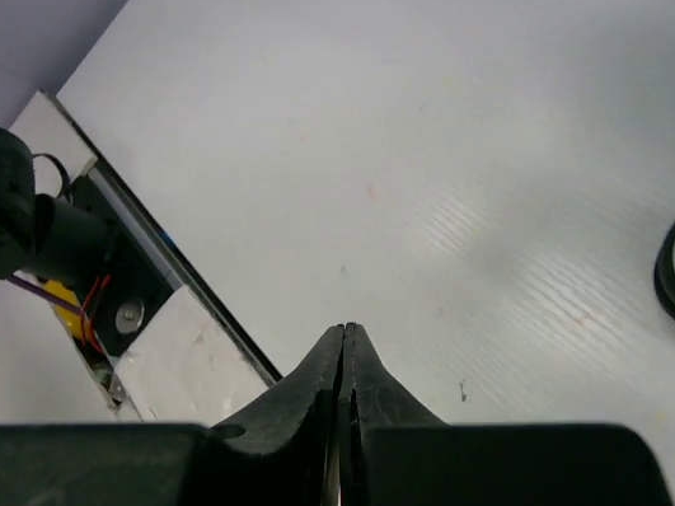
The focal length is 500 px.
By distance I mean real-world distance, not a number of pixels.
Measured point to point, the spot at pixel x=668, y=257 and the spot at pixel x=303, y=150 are 9.8 inches apart.
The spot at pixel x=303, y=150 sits 14.6 inches from the camera.
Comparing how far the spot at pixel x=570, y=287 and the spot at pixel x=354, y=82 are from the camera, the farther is the spot at pixel x=354, y=82.
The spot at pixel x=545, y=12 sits 12.3 inches from the camera.
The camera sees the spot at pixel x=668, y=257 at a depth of 7.5 inches.
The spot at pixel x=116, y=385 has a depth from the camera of 14.9 inches.
